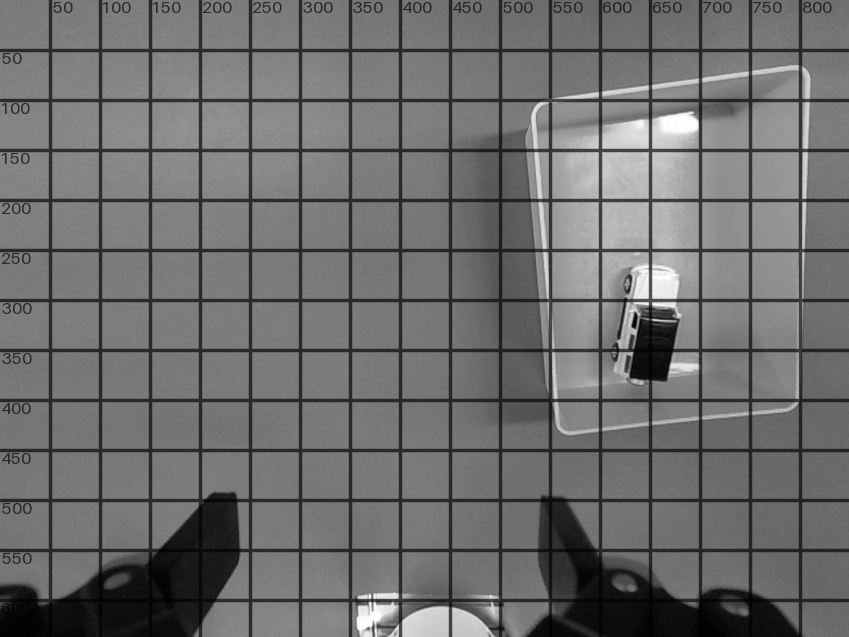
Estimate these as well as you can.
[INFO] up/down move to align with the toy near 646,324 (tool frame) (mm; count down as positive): -12
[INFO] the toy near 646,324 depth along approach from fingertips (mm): 377
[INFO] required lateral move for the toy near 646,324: right
